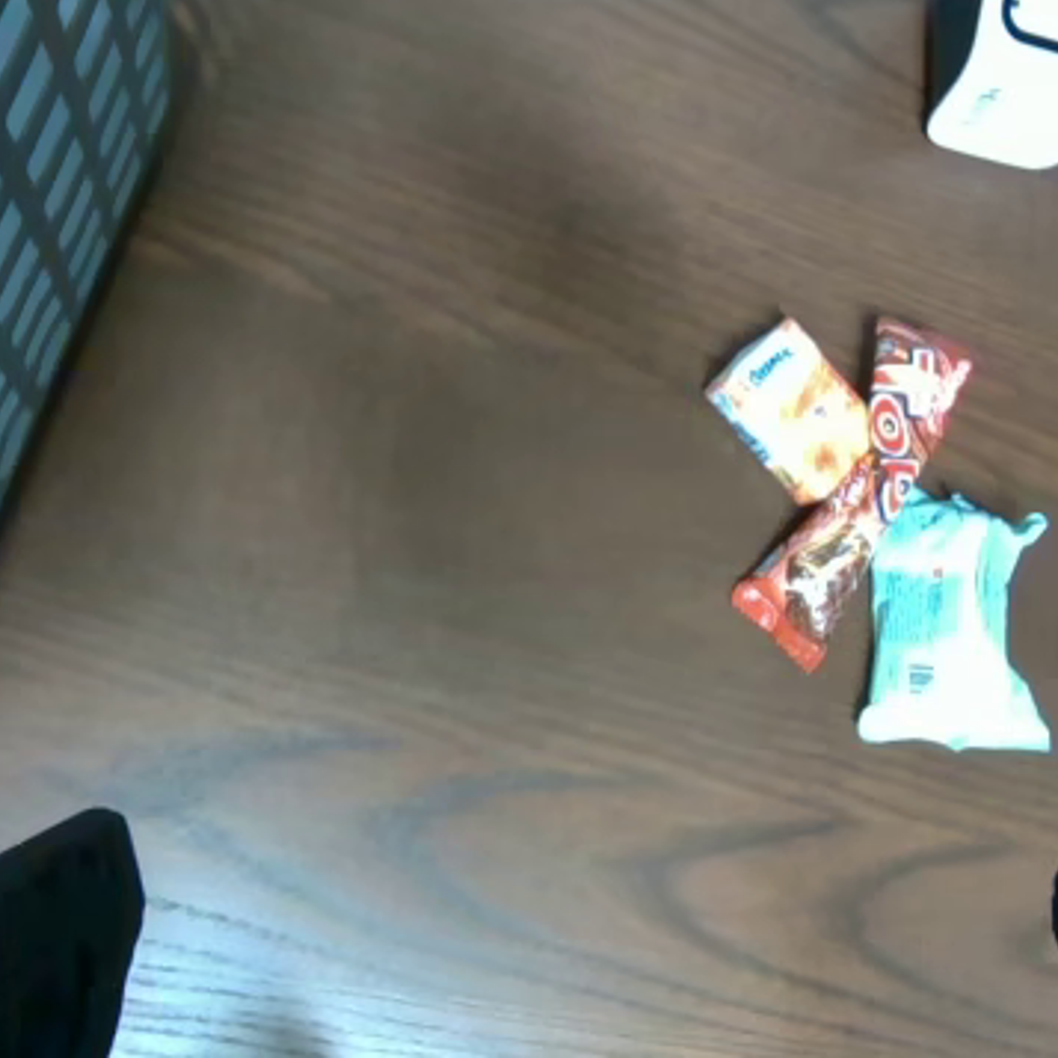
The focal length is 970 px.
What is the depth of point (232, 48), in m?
0.439
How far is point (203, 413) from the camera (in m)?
0.407
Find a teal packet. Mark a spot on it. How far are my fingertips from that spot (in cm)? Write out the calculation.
Where the fingertips would meet: pixel (585, 866), depth ≈ 9.5 cm
Teal packet: pixel (949, 697), depth ≈ 43.2 cm
Ahead = object depth - fingertip depth = 43.2 - 9.5 = 33.7 cm
Right of the fingertips ≈ 16.0 cm
Down from the fingertips ≈ 4.4 cm
Total distance = √(ahead² + right² + down²) = √(33.7² + 16.0² + 4.4²) = 37.6 cm
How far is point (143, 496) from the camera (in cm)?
39.6
